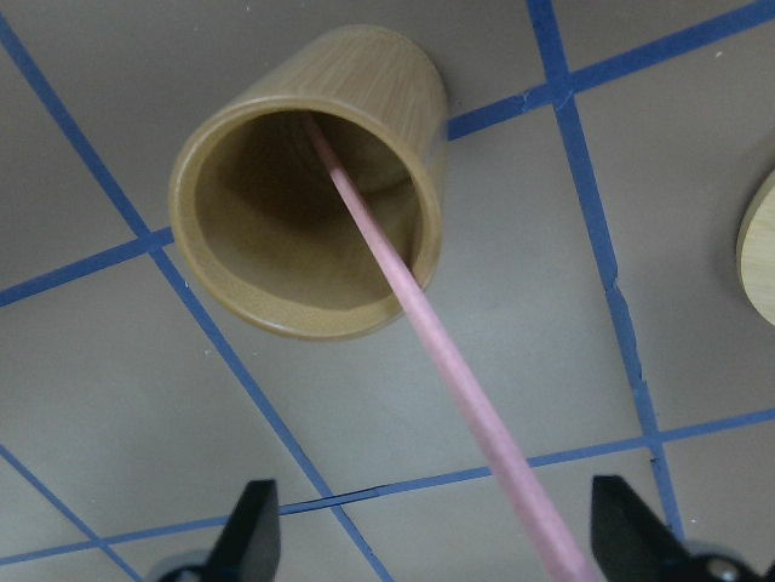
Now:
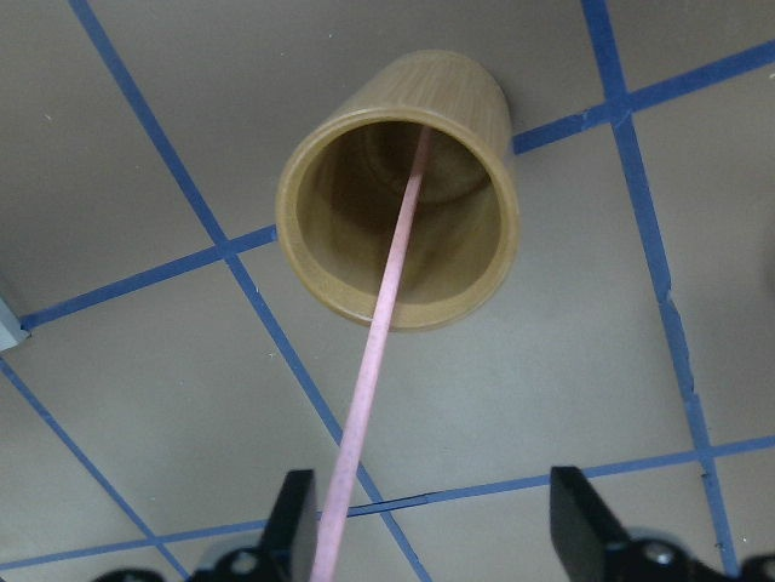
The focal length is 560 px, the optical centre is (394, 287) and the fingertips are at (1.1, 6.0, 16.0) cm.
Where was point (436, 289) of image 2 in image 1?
[359, 292]
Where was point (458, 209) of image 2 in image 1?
[391, 199]
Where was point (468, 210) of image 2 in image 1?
[401, 201]
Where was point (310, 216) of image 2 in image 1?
[214, 216]
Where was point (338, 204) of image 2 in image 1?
[255, 199]
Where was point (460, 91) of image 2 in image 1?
[379, 74]
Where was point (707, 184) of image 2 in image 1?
[653, 168]
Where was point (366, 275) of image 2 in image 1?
[285, 278]
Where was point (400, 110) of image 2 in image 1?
[299, 99]
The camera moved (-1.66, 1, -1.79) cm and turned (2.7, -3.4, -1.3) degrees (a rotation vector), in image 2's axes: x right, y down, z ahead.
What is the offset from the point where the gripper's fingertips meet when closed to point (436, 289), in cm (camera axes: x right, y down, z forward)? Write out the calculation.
In image 1: (359, 292)
Lens distortion: small
Corrected for the turn = (359, 292) rotated by (-2.7, 3.4, 1.3) degrees = (392, 318)
Shift in x = 392 − 436 = -44 px
Pixels from centre = 392 − 394 = -2 px
Depth = (focal length × move right − pixels from centre × move ahead) / shift = (560 × (-1.66) − (-2) × (-1.79)) / (-44) = (-929.6 − 3.58) / (-44) = -933.18 / (-44) = 21.2 cm
Right of the camera = (x − centre x) × depth / focal length = (436 − 394) × 21.2 / 560 = 1.6 cm
Down from the camera = (y − centre y) × depth / focal length = (289 − 287) × 21.2 / 560 = 0.1 cm
Offset = (right, down, depth) − fingertips = (1.6, 0.1, 21.2) − (1.1, 6.0, 16.0) = (0.5, -5.9, 5.2) cm
Between the fingers? no
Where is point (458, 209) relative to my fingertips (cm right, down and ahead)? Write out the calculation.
In image 1: (391, 199)
Lens distortion: small
Corrected for the turn = (391, 199) rotated by (-2.7, 3.4, 1.3) degrees = (426, 226)
Shift in x = 426 − 458 = -32 px
Pixels from centre = 426 − 394 = 32 px
Depth = (focal length × move right − pixels from centre × move ahead) / shift = (560 × (-1.66) − 32 × (-1.79)) / (-32) = (-929.6 − (-57.28)) / (-32) = -872.32 / (-32) = 27.3 cm
Right of the camera = (x − centre x) × depth / focal length = (458 − 394) × 27.3 / 560 = 3.1 cm
Down from the camera = (y − centre y) × depth / focal length = (209 − 287) × 27.3 / 560 = -3.8 cm
Offset = (right, down, depth) − fingertips = (3.1, -3.8, 27.3) − (1.1, 6.0, 16.0) = (2.0, -9.8, 11.3) cm
Between the fingers? no
